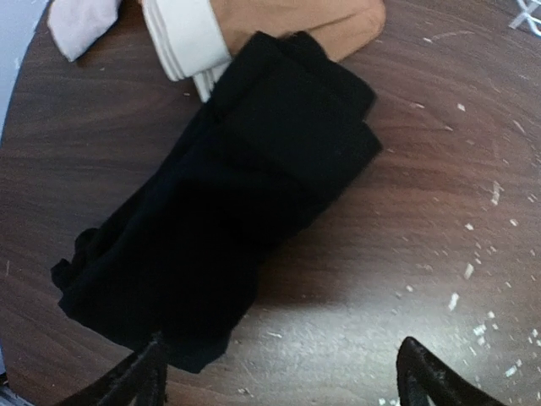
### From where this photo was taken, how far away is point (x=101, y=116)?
160 millimeters

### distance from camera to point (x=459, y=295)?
155 millimeters

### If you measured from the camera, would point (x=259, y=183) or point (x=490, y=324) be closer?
point (x=259, y=183)

